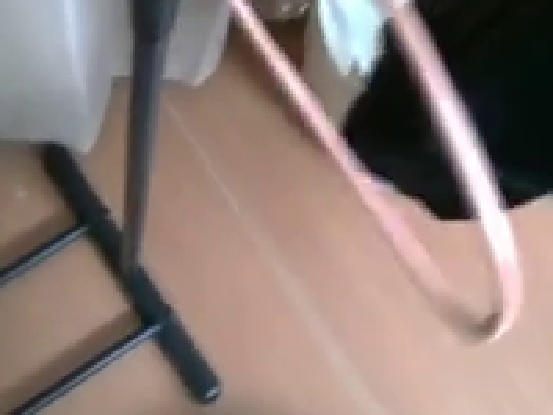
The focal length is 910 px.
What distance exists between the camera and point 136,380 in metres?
1.16

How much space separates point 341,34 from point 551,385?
22.40 inches

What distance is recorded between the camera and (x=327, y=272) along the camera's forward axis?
1248 mm

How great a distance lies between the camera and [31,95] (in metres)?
1.00

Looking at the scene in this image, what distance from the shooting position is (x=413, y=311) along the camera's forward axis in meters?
1.25

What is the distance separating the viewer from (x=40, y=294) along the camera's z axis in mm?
1171

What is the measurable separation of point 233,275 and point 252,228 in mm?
73

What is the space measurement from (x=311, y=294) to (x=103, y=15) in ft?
1.62

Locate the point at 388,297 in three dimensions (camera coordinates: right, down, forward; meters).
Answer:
(0.151, 0.121, 1.251)

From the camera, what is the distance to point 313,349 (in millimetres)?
1208

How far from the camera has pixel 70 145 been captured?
3.824ft

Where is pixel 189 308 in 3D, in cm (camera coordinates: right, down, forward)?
(-11.7, 13.1, 119.8)

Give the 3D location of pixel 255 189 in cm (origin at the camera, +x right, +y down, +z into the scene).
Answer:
(-3.1, -2.8, 127.0)

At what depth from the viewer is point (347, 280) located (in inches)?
49.14

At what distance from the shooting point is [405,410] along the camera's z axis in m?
1.21
